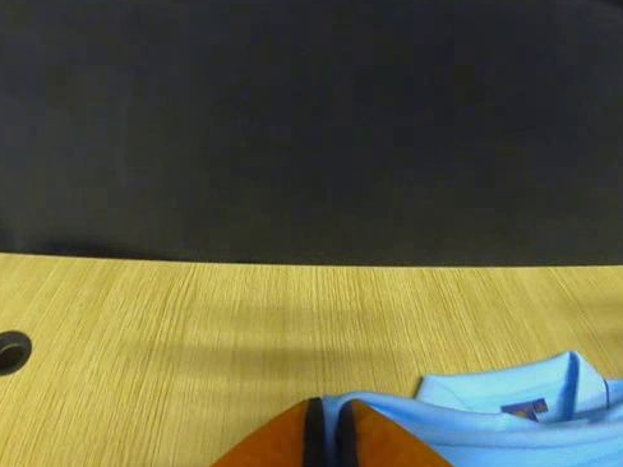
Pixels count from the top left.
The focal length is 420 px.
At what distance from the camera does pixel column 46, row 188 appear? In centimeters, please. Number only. 33.9
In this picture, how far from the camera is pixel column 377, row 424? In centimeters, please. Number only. 12.0
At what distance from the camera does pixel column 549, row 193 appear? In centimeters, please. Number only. 32.6
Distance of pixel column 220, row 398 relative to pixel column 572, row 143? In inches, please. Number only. 14.5
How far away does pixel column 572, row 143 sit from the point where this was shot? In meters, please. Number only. 0.288
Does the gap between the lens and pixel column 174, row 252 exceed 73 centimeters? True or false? False.
